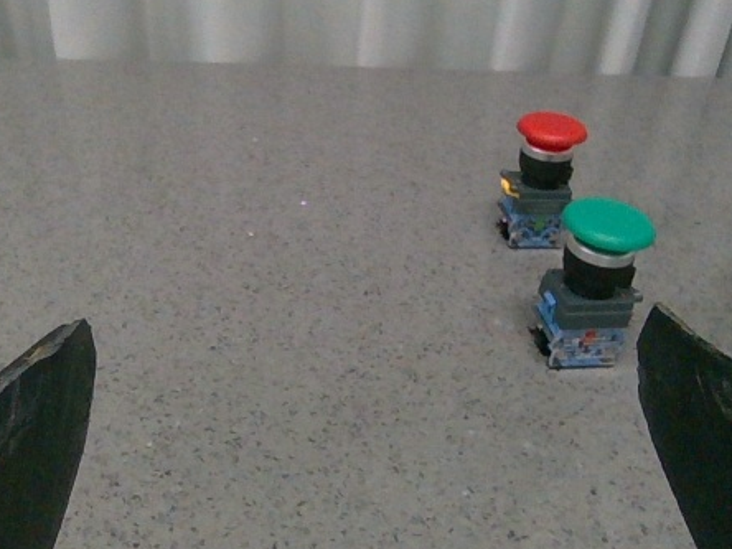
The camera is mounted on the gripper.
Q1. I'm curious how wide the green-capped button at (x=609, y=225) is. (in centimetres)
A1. around 3.5 centimeters

